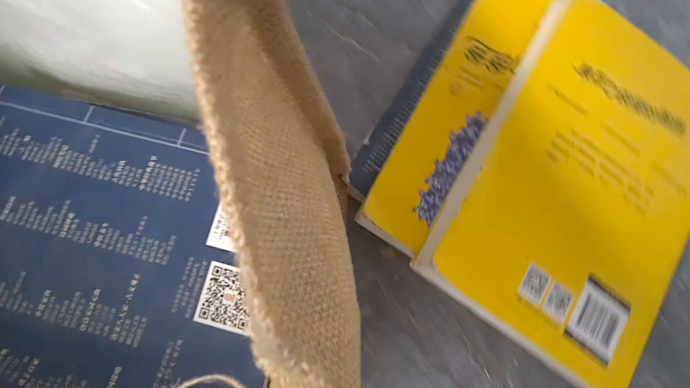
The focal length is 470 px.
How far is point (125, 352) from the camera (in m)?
0.214
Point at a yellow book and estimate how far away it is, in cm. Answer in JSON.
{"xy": [564, 223], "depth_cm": 30.1}
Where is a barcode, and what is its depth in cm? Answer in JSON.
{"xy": [597, 323], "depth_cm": 29.3}
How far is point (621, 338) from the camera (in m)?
0.294
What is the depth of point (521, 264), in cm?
29.4
